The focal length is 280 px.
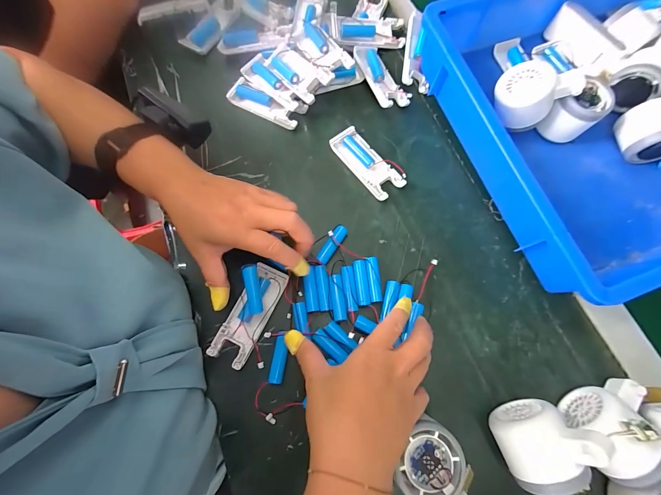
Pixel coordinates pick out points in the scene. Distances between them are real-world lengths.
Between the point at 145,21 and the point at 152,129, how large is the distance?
0.26 metres

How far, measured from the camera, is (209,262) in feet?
0.91

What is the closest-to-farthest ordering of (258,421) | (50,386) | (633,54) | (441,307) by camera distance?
1. (50,386)
2. (258,421)
3. (441,307)
4. (633,54)

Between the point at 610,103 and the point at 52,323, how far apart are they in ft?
1.85

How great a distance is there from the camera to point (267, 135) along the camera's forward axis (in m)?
0.39

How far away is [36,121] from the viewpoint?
0.24m

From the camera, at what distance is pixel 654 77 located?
336mm

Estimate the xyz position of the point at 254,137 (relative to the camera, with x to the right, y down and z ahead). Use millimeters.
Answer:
(-103, -148, 385)

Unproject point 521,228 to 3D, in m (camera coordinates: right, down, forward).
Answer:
(0.216, -0.021, 0.322)

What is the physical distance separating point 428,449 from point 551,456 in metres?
0.10

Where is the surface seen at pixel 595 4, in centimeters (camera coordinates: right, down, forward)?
(37.9, -34.7, 40.7)

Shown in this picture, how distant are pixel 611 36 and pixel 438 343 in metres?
0.44

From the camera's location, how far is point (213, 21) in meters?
0.42

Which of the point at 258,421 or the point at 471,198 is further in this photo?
the point at 471,198

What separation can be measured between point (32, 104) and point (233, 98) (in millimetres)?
208

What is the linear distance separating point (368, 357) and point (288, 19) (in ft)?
1.50

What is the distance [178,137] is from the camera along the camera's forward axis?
0.29 meters

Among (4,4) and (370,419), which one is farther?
(4,4)

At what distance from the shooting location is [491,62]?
0.39 m

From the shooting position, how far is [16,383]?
163 mm

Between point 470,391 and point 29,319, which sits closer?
point 29,319

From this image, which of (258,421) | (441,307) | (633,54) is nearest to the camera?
(258,421)

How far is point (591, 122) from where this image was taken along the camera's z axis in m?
0.33
